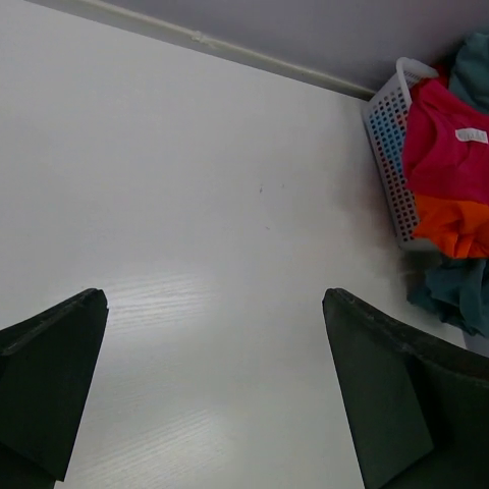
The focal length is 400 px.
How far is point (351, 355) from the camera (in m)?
0.116
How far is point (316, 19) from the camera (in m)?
0.552
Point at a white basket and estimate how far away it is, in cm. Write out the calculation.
Location: (387, 153)
Endpoints: (398, 242), (400, 58)
Apparent size = √((400 - 398)² + (242 - 58)²) = 184 px
Physical size ≈ 30.2 cm
Distance from the camera = focal length × physical size / apparent size = 400 × 30.2 / 184 = 65.7 cm
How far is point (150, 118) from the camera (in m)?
0.446
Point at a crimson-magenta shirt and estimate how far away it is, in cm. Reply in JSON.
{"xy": [472, 162], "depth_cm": 54.6}
